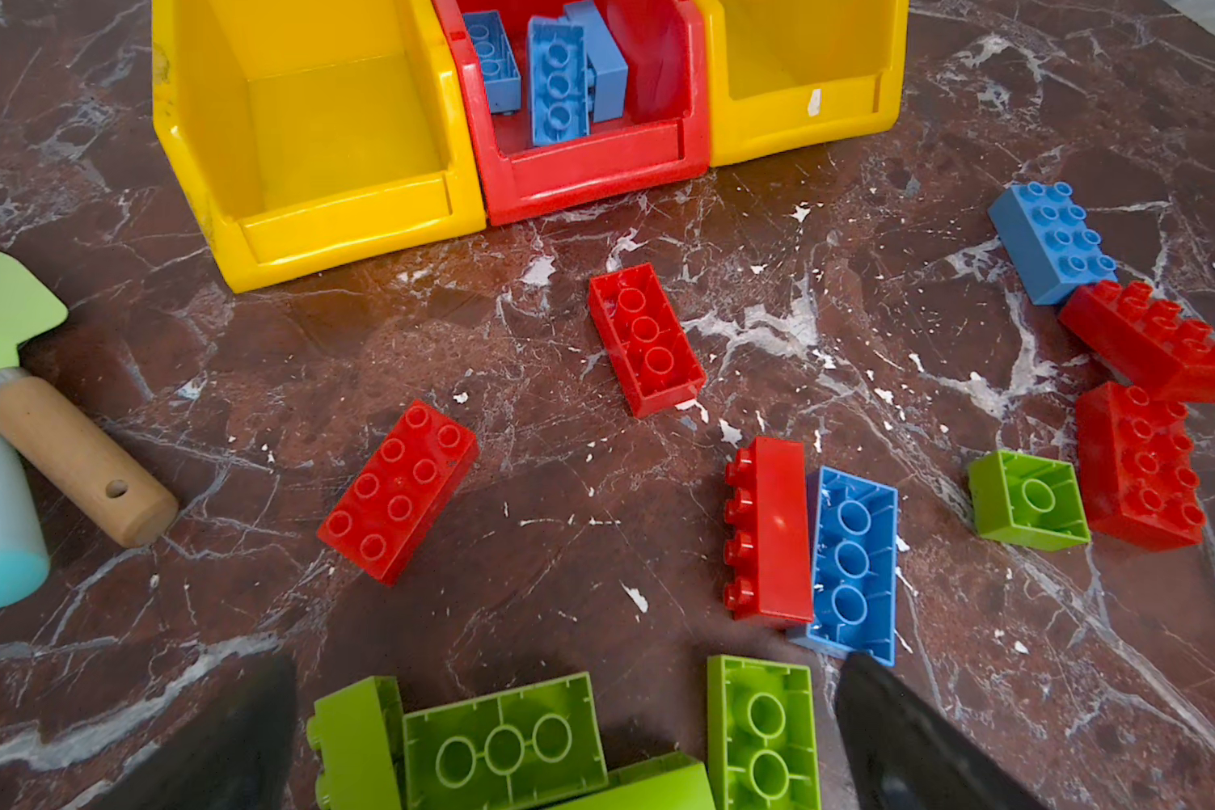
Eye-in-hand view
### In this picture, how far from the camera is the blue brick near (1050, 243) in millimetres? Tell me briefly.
The blue brick near (1050, 243) lies at roughly 289 mm from the camera.

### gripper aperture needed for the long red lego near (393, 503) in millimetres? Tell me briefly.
The width across the long red lego near (393, 503) works out to 35 mm.

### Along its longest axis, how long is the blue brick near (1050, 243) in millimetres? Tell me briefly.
From one end to the other, the blue brick near (1050, 243) is roughly 60 mm.

